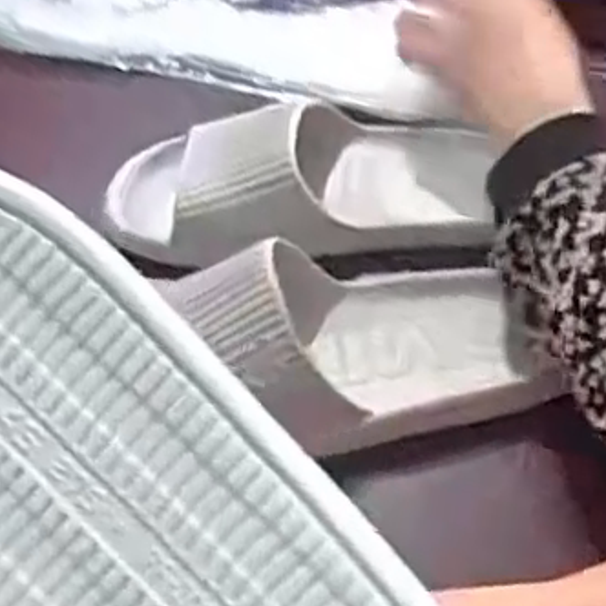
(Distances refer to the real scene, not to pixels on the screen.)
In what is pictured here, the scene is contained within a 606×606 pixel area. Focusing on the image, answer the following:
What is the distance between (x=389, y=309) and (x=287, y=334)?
0.088 metres

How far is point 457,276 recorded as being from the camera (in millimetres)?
655

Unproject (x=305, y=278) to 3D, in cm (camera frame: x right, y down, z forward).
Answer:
(0.2, -1.4, 62.8)

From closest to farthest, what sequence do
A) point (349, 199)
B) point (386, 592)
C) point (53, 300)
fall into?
point (386, 592)
point (53, 300)
point (349, 199)

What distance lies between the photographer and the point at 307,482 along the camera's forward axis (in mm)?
315

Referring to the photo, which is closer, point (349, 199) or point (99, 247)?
point (99, 247)

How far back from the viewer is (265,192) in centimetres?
66.3

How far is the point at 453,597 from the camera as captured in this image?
13.34 inches

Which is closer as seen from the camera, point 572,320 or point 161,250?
point 572,320

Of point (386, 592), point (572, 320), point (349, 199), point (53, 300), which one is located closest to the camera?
point (386, 592)

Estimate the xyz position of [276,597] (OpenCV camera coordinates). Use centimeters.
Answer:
(-0.7, 8.1, 30.6)

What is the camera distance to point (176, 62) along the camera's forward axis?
817 mm

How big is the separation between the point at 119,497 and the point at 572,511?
1.090 ft

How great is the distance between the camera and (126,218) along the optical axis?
715 mm

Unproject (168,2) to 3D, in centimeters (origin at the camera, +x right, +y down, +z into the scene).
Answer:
(-9.7, -21.6, 82.5)

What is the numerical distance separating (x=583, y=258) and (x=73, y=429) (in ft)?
1.013

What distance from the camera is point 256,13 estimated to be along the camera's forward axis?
84.6 cm

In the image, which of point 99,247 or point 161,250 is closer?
point 99,247

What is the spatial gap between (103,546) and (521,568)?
331 millimetres

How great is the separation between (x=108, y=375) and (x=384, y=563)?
3.79 inches

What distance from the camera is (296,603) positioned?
305 mm

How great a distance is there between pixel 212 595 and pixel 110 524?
36 mm

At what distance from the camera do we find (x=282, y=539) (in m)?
0.310
